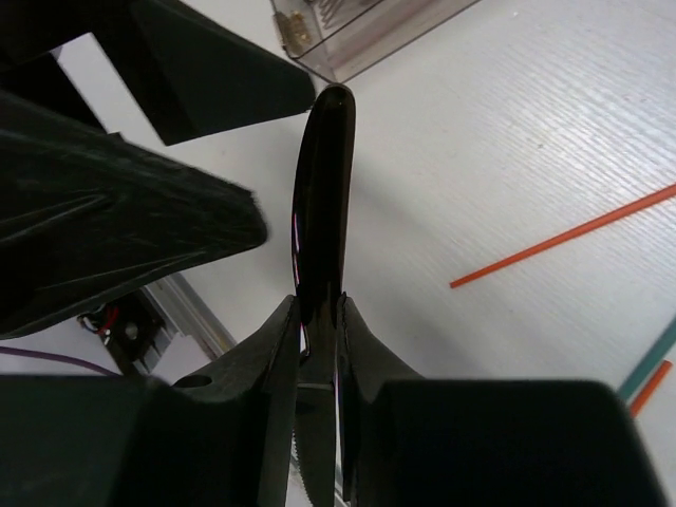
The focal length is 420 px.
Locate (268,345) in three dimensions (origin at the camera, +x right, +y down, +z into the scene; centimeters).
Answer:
(-1.6, 2.0, 9.6)

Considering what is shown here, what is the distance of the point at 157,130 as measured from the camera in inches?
7.31

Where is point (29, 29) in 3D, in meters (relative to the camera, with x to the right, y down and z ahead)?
(-0.103, -0.077, 0.137)

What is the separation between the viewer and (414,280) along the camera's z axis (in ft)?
1.028

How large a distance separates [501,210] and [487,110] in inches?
2.76

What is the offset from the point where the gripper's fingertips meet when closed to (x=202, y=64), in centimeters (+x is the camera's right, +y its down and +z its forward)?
(-4.8, -9.4, 1.3)

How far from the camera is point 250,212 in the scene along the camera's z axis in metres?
0.098

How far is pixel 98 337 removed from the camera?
505 mm

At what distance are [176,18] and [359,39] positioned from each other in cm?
20.9

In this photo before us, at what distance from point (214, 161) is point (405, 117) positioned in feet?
0.654

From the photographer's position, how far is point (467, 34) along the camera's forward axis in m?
0.289

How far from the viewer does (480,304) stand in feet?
0.952

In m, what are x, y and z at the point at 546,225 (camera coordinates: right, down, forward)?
(0.136, -0.023, 0.268)

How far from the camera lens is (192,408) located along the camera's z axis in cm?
4.2

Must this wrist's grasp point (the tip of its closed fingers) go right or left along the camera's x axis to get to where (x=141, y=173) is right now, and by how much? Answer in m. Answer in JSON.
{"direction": "left", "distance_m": 0.037}

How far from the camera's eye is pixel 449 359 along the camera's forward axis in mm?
302

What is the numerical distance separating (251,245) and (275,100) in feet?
0.297

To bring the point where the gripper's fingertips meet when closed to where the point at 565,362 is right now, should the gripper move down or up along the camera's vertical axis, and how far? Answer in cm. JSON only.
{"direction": "down", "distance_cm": 5.0}

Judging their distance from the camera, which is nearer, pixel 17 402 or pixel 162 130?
pixel 17 402

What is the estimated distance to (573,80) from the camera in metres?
0.258

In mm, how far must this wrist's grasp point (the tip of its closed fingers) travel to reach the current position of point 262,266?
245

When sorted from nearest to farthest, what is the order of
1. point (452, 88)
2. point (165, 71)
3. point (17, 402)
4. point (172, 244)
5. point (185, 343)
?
point (17, 402) → point (172, 244) → point (165, 71) → point (452, 88) → point (185, 343)

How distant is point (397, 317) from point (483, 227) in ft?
0.305

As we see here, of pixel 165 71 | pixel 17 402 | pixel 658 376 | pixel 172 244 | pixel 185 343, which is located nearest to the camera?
pixel 17 402

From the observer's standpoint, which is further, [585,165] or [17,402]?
[585,165]

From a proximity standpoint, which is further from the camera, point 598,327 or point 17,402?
point 598,327

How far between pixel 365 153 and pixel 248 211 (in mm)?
247
